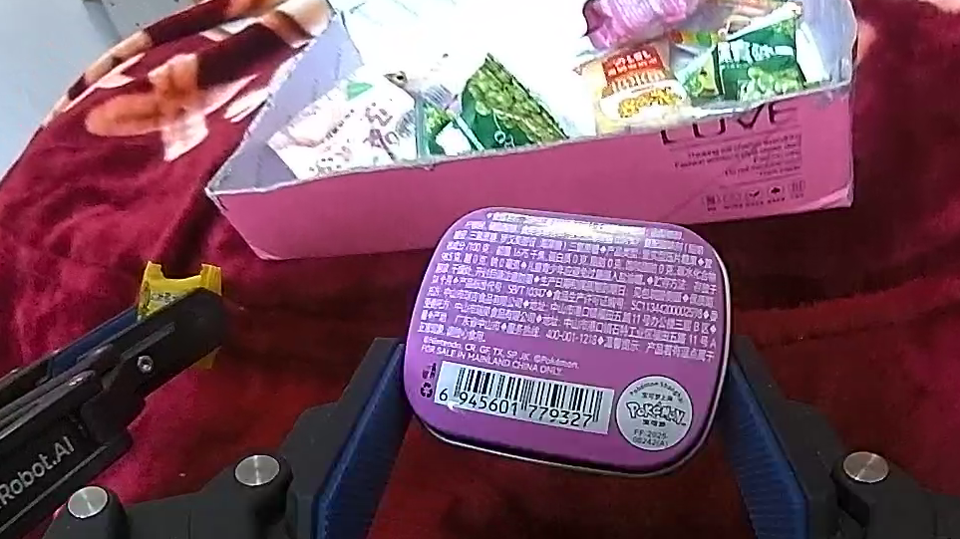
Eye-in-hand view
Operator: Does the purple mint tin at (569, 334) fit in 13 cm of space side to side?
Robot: yes
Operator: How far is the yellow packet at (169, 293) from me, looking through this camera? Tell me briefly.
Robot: Roughly 16.4 cm from the viewpoint.
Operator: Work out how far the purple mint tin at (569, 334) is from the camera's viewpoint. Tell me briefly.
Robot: Close to 10.3 cm.
